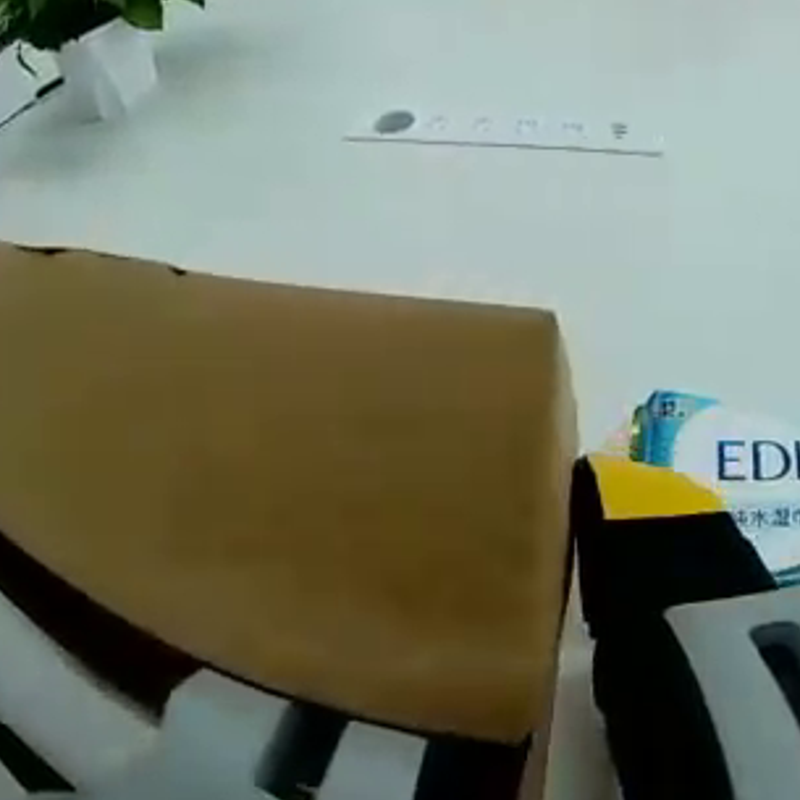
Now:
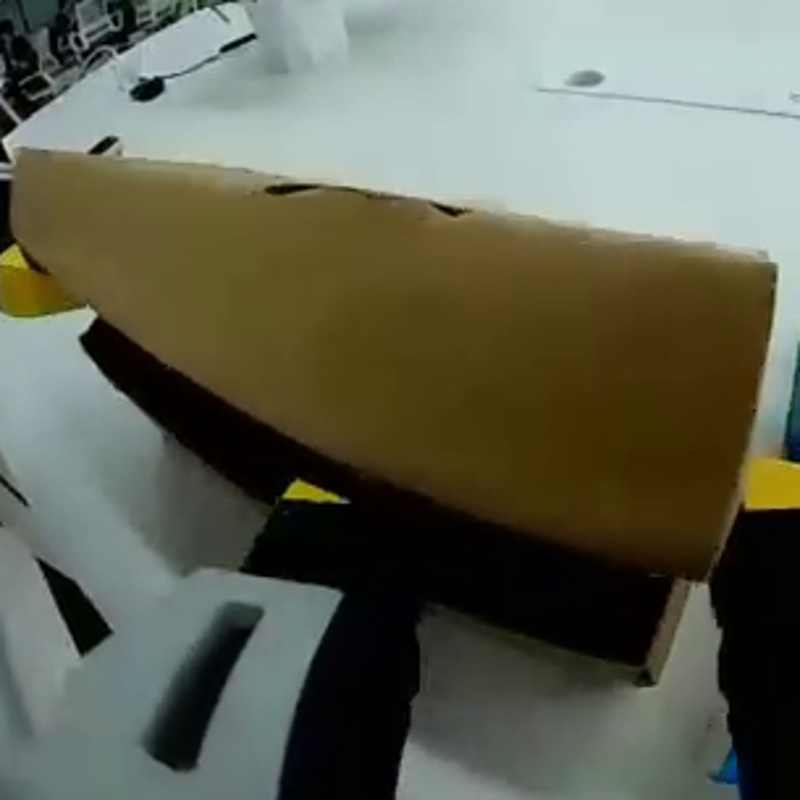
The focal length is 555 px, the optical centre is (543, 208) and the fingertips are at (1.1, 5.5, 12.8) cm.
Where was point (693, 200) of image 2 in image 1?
[501, 256]
